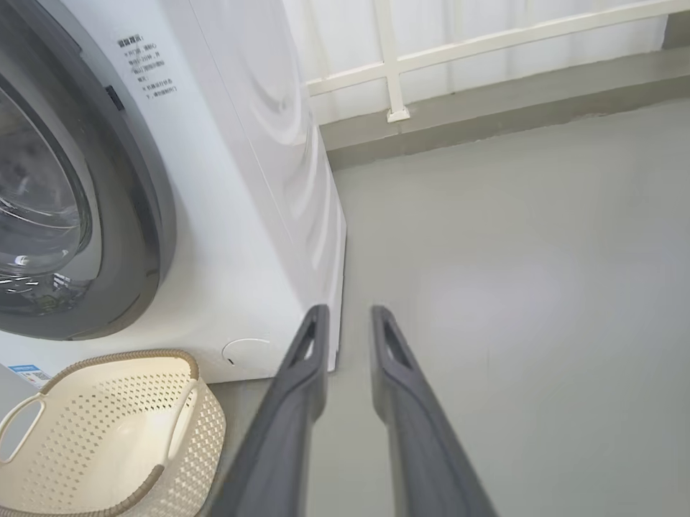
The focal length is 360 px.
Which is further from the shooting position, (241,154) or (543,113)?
(543,113)

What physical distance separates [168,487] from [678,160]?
1.04 meters

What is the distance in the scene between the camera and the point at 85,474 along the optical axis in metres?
0.53

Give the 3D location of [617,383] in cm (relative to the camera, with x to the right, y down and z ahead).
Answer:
(33.0, 15.2, 42.6)

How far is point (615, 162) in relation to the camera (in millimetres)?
760

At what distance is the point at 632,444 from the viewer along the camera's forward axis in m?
0.37

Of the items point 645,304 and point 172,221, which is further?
point 645,304

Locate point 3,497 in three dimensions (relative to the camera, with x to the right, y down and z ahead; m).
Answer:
(-0.441, 0.310, 0.420)

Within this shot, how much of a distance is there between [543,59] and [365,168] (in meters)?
0.60

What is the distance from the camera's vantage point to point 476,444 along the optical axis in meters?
0.42

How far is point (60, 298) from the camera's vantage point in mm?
402

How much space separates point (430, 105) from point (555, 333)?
808mm

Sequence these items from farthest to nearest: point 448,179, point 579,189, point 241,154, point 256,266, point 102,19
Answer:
1. point 448,179
2. point 579,189
3. point 256,266
4. point 241,154
5. point 102,19

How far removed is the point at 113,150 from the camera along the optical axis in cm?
27.3

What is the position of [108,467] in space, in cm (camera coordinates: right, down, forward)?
(-37.8, 33.4, 54.3)

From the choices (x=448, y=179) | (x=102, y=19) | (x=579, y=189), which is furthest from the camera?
(x=448, y=179)

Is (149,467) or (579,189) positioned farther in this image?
(579,189)

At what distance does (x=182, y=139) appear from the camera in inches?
11.84

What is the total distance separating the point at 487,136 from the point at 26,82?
973 millimetres

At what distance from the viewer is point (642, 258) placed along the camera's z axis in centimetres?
55.6

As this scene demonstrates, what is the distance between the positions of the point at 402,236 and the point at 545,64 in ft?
2.41

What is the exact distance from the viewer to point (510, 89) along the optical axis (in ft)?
3.33

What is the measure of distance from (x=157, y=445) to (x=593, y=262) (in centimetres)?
76.4
